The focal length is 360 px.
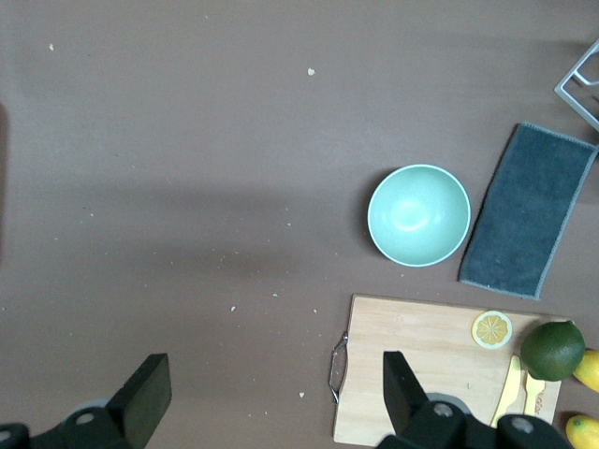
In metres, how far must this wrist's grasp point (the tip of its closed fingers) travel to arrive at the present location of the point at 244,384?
0.44

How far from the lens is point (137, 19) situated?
1.588ft

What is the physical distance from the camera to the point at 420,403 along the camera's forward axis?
112mm

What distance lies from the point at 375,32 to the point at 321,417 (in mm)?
568

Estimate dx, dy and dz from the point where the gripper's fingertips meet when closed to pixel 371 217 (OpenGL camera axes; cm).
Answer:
(10.3, 7.1, -31.9)

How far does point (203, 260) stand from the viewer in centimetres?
52.8

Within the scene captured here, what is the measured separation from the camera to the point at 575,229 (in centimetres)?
51.6

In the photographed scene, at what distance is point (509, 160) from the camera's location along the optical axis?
497mm

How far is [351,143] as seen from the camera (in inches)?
19.80

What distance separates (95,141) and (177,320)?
0.928ft

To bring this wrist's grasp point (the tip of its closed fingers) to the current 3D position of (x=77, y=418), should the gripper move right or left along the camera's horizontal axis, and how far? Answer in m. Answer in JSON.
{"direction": "left", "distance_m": 0.053}

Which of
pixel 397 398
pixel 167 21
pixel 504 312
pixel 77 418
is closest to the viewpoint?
pixel 77 418

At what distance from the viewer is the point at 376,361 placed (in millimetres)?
532

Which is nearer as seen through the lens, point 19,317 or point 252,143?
point 252,143

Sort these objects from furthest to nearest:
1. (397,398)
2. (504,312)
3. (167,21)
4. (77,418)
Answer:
(504,312) → (167,21) → (397,398) → (77,418)

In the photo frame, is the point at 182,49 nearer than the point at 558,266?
Yes

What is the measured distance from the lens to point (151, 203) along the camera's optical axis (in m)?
0.52

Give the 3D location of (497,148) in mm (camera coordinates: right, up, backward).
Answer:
(273, 108, -501)

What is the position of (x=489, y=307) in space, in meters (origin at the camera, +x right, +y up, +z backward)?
(0.279, -0.120, -0.532)

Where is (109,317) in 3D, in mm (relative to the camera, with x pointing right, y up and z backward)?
(-290, -138, -542)

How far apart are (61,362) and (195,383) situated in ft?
0.69

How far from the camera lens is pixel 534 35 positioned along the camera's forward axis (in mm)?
480

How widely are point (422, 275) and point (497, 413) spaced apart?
24.3 centimetres

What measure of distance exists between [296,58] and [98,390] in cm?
57.8

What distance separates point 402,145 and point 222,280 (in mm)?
322

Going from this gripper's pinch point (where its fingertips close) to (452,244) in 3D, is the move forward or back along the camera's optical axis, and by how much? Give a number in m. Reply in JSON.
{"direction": "forward", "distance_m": 0.308}

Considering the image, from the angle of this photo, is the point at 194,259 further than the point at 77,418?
Yes
